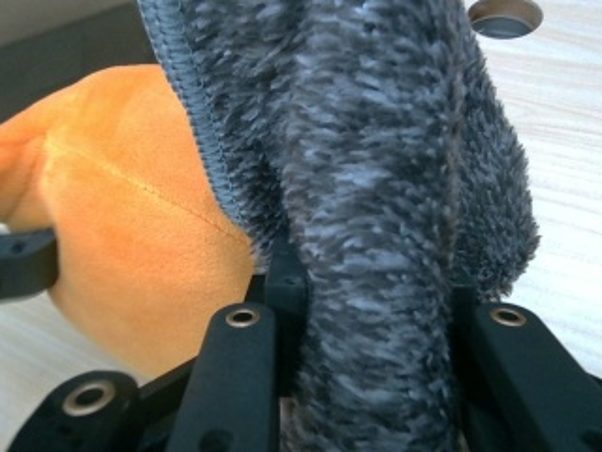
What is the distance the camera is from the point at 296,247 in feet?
0.26

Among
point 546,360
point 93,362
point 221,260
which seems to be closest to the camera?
point 546,360

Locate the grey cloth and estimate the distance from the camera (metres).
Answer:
(369,189), 0.068 metres

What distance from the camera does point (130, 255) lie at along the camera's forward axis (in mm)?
103

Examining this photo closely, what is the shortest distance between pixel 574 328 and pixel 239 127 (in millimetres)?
172

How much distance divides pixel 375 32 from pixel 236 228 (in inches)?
2.11

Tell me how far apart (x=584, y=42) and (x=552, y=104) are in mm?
58

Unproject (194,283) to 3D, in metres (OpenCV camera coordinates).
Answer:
(-0.026, 0.014, 0.101)

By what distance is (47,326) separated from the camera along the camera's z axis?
0.22 meters

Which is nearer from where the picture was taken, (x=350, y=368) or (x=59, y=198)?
(x=350, y=368)

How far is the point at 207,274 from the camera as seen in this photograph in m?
0.10

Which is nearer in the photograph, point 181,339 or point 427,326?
point 427,326

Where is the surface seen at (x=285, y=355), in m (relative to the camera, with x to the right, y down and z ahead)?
(-0.003, 0.025, 0.079)

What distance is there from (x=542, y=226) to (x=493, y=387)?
0.552 feet

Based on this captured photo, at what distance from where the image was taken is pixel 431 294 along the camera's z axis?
0.226 feet

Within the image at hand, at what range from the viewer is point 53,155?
107 millimetres

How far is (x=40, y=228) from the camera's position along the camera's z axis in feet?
0.34

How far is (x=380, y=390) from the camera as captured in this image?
6.6 centimetres
